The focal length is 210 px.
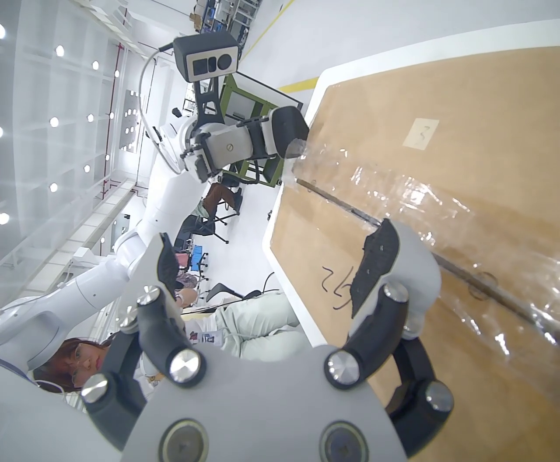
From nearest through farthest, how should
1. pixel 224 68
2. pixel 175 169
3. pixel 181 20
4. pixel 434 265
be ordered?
pixel 434 265, pixel 224 68, pixel 175 169, pixel 181 20

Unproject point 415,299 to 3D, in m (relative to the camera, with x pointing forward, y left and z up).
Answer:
(0.072, -0.053, -0.027)

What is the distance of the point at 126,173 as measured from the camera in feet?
19.791

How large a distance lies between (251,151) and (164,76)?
274.95 inches

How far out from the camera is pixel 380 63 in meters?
0.382

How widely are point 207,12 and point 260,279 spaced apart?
631.0cm

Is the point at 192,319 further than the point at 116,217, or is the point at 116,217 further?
the point at 116,217

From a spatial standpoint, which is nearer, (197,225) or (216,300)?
(216,300)

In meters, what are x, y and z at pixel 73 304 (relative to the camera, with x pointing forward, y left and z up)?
(0.411, 0.411, -0.169)

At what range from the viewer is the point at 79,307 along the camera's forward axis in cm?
41.8

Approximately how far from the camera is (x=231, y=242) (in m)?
3.100

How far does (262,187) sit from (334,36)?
157.1 cm

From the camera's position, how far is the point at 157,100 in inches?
215.58

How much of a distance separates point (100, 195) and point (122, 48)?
4.250 meters

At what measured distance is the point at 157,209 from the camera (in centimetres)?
40.2

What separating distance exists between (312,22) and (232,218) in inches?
103.34

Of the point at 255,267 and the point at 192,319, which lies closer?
the point at 192,319

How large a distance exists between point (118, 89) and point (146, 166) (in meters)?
2.279

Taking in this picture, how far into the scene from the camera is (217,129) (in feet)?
0.878

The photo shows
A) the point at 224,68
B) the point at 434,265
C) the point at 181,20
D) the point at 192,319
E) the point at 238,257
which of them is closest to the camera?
the point at 434,265

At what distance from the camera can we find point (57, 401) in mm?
303

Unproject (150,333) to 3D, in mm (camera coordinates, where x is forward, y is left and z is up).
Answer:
(64, 38, -35)

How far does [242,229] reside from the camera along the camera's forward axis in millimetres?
2812
